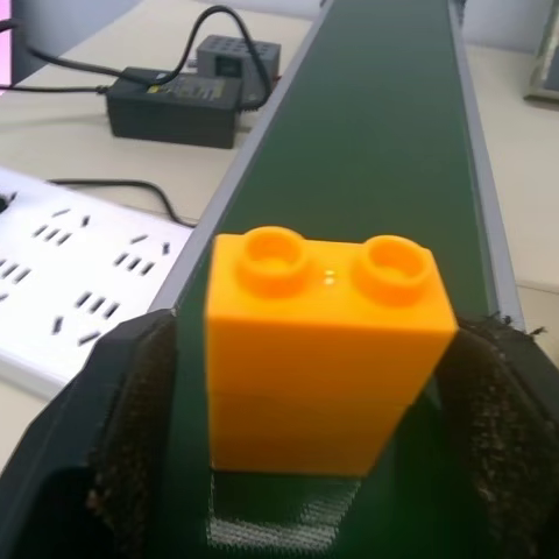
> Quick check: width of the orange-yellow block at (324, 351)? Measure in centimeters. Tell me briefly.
Measured across, the orange-yellow block at (324, 351) comes to 3.6 centimetres.
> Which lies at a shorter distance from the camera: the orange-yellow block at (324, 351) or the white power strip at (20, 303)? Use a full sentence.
Of the white power strip at (20, 303) and the orange-yellow block at (324, 351), the one nearer the lens is the orange-yellow block.
